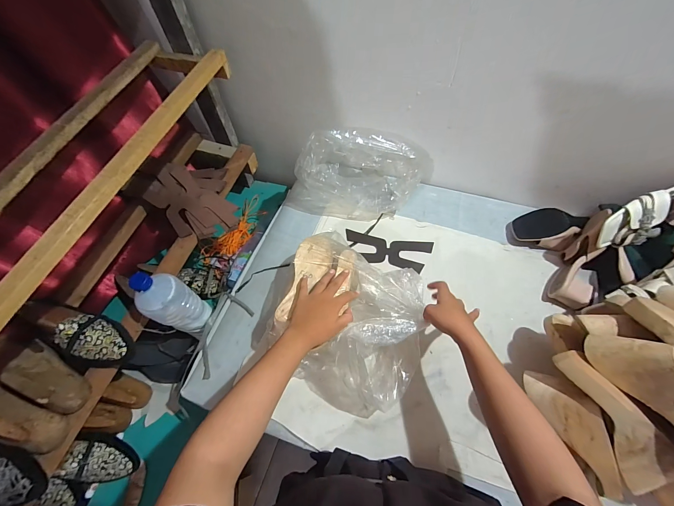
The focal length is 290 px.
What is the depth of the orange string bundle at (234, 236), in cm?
90.3
